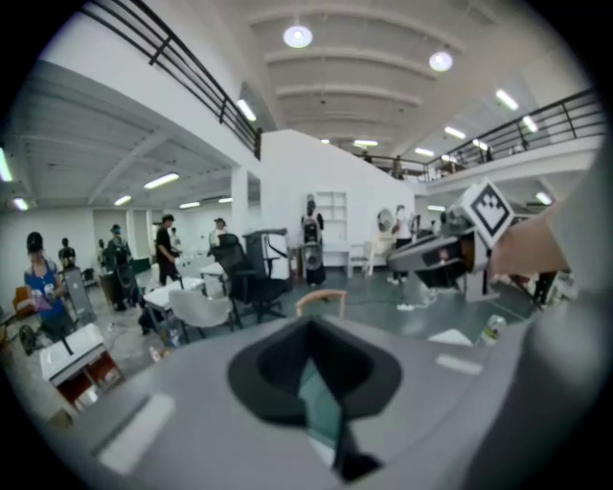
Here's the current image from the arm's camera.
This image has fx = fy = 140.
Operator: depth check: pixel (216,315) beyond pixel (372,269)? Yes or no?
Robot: No.
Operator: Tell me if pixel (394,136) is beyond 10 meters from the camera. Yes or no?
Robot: No.
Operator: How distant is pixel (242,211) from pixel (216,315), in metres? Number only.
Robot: 2.10
